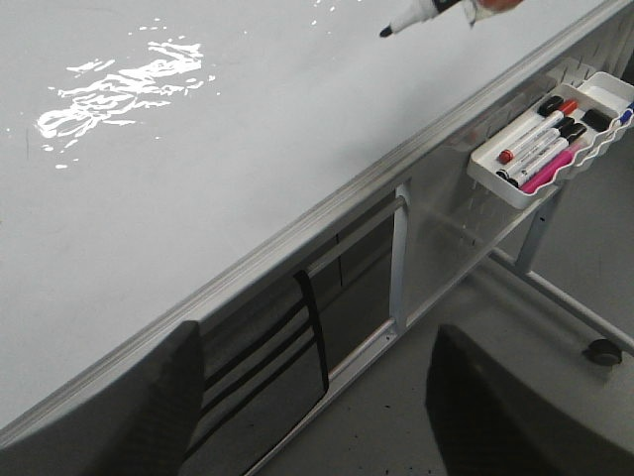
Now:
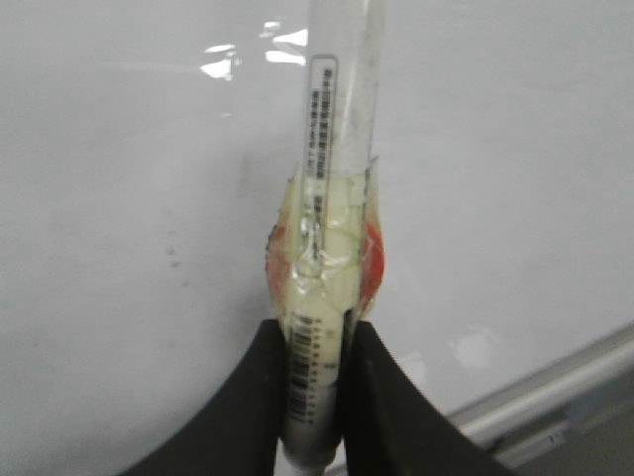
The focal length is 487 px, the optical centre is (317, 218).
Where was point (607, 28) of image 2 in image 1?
[266, 18]
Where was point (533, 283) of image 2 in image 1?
[267, 184]
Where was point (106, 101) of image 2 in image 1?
out of view
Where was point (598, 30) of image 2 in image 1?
[261, 20]
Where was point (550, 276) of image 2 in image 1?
[277, 178]
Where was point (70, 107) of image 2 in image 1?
out of view
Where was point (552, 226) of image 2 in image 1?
[269, 145]
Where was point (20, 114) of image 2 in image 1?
out of view
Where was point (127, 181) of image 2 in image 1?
out of view
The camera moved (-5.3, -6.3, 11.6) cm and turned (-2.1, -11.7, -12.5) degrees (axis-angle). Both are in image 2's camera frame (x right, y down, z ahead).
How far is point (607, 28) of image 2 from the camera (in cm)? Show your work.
In image 1: (266, 18)
Lens distortion: small
Corrected for the turn = (266, 18) rotated by (2.1, 11.7, 12.5) degrees = (413, 0)
Parallax in x = 413 − 607 = -194 px
Pixels from centre = 413 − 317 = 96 px
Depth = (focal length × move right − pixels from centre × move ahead) ÷ parallax = (487 × (-5.3) − 96 × 11.6) ÷ (-194) = (-2581.1 − 1113.6) ÷ (-194) = -3694.7 ÷ (-194) = 19.0 cm
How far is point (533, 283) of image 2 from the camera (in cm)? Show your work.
In image 1: (267, 184)
Lens distortion: small
Corrected for the turn = (267, 184) rotated by (2.1, 11.7, 12.5) degrees = (377, 167)
Parallax in x = 377 − 533 = -156 px
Pixels from centre = 377 − 317 = 60 px
Depth = (focal length × move right − pixels from centre × move ahead) ÷ parallax = (487 × (-5.3) − 60 × 11.6) ÷ (-156) = (-2581.1 − 696) ÷ (-156) = -3277.1 ÷ (-156) = 21.0 cm
